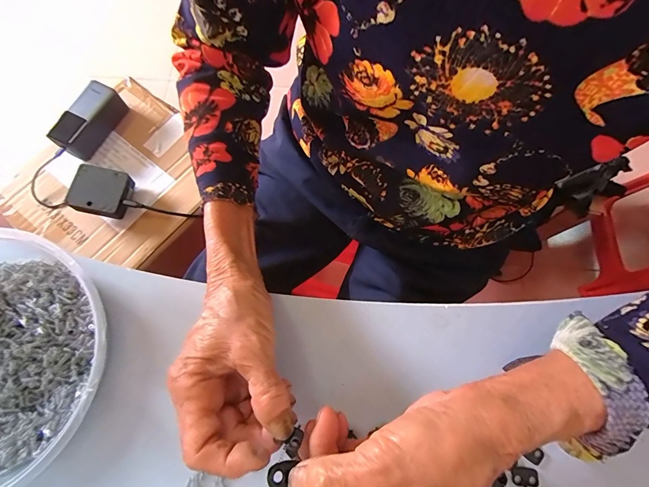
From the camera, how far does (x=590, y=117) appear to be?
209mm

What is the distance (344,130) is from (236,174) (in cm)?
13.0

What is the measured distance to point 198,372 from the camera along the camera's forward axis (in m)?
0.204

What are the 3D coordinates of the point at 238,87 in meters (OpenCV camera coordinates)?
(-0.079, -0.144, 0.304)

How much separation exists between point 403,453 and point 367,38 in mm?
252

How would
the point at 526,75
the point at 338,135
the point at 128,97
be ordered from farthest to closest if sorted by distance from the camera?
1. the point at 128,97
2. the point at 338,135
3. the point at 526,75

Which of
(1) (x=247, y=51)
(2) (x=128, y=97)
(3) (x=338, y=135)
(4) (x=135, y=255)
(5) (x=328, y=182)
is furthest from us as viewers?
(2) (x=128, y=97)

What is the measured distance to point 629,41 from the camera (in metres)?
0.167

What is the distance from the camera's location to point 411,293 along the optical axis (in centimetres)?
41.6

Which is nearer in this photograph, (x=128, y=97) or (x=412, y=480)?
(x=412, y=480)

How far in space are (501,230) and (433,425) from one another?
278 mm

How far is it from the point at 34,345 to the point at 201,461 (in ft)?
0.558

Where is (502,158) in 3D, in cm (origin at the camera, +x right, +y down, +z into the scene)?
(13.6, -6.5, 25.1)

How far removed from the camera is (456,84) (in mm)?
219

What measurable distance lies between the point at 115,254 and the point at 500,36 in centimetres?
58.4

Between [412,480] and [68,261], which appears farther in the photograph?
[68,261]

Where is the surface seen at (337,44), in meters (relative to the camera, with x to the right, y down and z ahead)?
(0.010, -0.154, 0.254)

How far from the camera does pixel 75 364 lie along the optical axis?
252mm

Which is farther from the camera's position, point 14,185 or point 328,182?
point 14,185

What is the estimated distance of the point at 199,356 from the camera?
0.683 ft

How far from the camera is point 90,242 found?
0.549 meters

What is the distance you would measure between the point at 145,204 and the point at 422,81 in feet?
1.676

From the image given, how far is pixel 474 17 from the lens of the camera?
0.609ft
